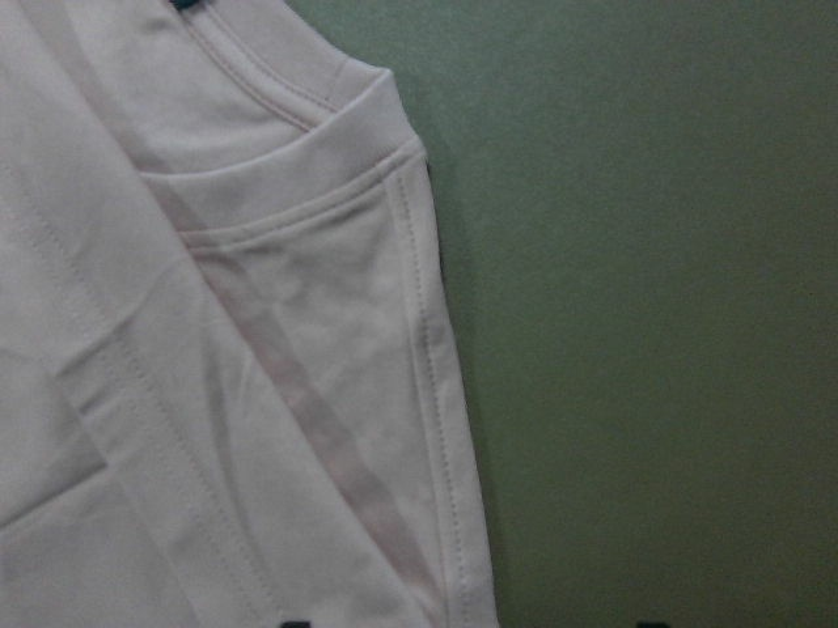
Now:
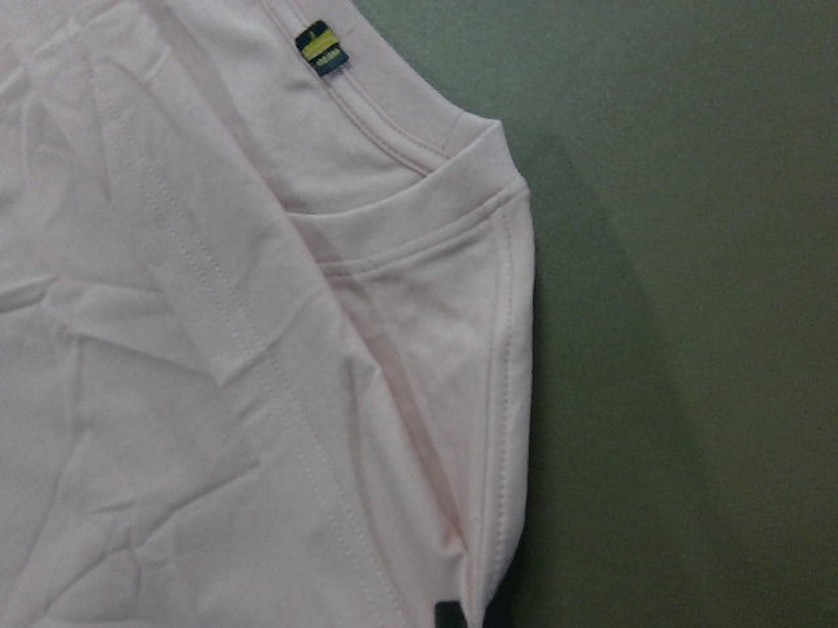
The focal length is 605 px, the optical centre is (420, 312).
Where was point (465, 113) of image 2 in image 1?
[350, 59]
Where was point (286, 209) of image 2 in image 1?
[138, 168]
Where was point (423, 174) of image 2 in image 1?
[305, 129]
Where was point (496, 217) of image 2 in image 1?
[391, 182]
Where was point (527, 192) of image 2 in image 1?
[423, 154]
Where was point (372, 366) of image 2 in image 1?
[243, 352]
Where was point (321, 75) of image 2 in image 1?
[179, 10]
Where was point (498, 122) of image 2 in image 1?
[388, 71]
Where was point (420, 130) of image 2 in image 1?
[299, 78]
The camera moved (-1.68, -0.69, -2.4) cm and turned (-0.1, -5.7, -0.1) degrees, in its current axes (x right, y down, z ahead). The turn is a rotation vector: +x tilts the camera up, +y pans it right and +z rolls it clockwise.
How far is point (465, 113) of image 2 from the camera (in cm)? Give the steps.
Same point in image 1: (350, 59)
Lens distortion: small
Corrected for the turn = (350, 59) rotated by (0.1, 5.7, 0.1) degrees = (411, 59)
Parallax in x = 411 - 465 = -54 px
Pixels from centre = 411 - 420 = -9 px
Depth = (focal length * move right - pixels from centre * move ahead) / parallax = (605 * (-1.68) - (-9) * (-2.4)) / (-54) = (-1016.4 - 21.6) / (-54) = -1038 / (-54) = 19.2 cm
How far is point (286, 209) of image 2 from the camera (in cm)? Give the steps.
Same point in image 1: (138, 168)
Lens distortion: small
Corrected for the turn = (138, 168) rotated by (0.1, 5.7, 0.1) degrees = (208, 172)
Parallax in x = 208 - 286 = -78 px
Pixels from centre = 208 - 420 = -212 px
Depth = (focal length * move right - pixels from centre * move ahead) / parallax = (605 * (-1.68) - (-212) * (-2.4)) / (-78) = (-1016.4 - 508.8) / (-78) = -1525.2 / (-78) = 19.6 cm
